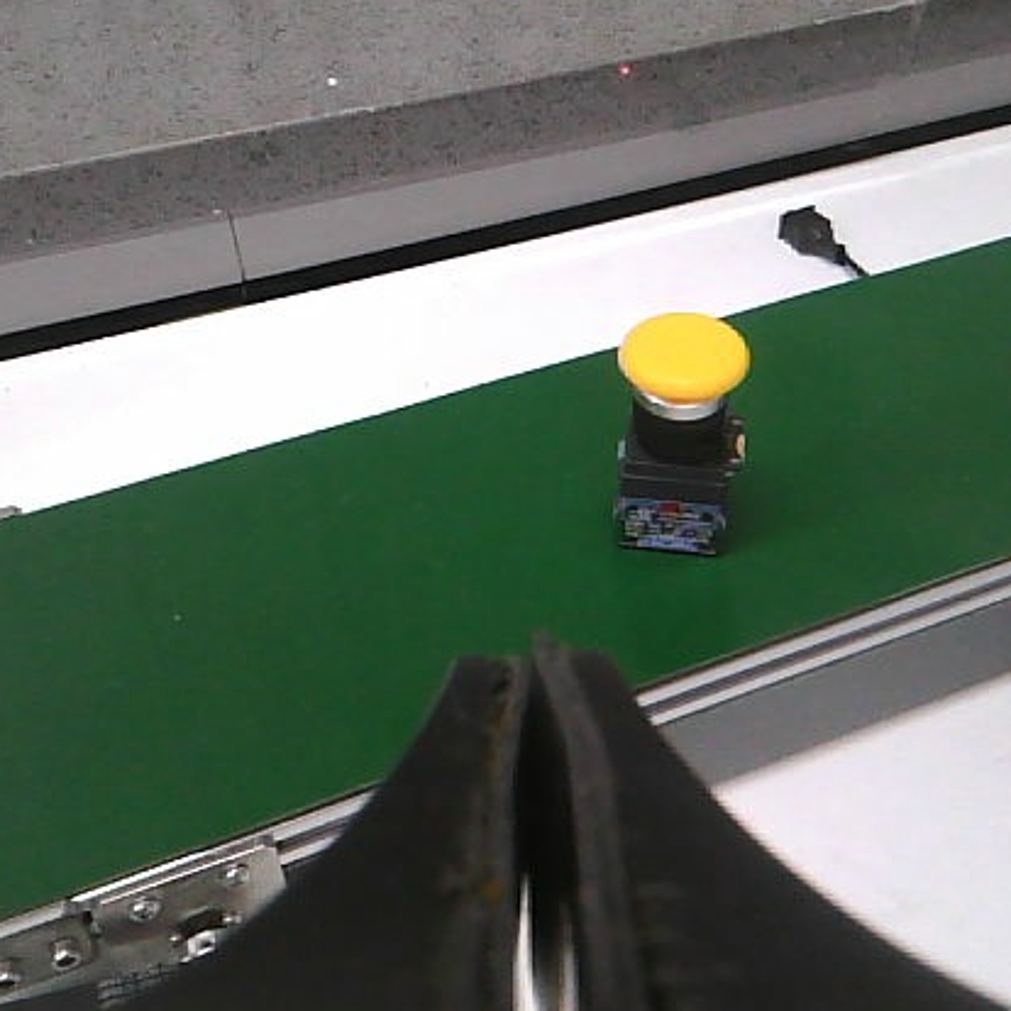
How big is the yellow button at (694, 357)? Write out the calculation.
Actual size ≈ 3.7 cm
Opposite edges: (619, 357), (748, 357)
Size in pixels = 748 - 619 = 129 px
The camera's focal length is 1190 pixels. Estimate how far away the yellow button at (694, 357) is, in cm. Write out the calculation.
Distance = focal length · actual size / size in pixels = 1190 · 3.7 / 129 = 34.1 cm
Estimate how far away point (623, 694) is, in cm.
10.6
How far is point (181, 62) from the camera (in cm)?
59.8
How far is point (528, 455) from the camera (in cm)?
42.9
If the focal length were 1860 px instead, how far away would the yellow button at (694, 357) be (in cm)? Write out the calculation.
Distance = focal length · actual size / size in pixels = 1860 · 3.7 / 129 = 53.3 cm
